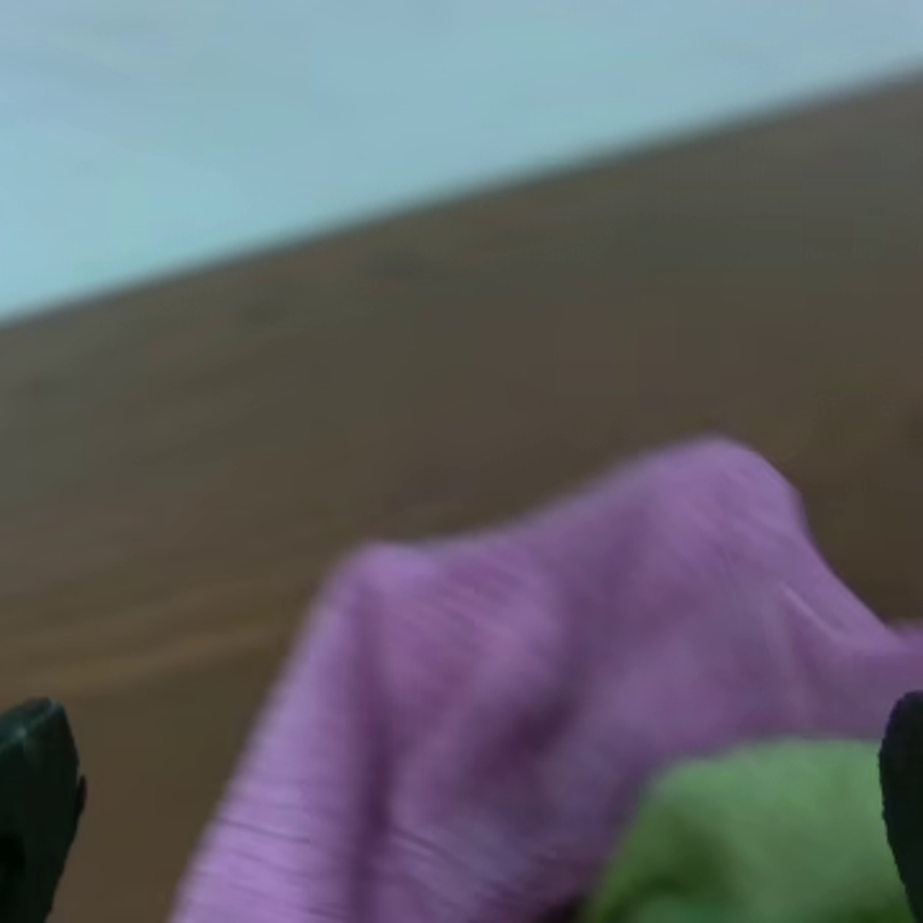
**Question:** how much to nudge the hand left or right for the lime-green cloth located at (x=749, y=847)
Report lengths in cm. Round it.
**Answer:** right: 6 centimetres

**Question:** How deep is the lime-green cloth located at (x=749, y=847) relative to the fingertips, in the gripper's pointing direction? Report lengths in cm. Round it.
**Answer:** approx. 6 centimetres

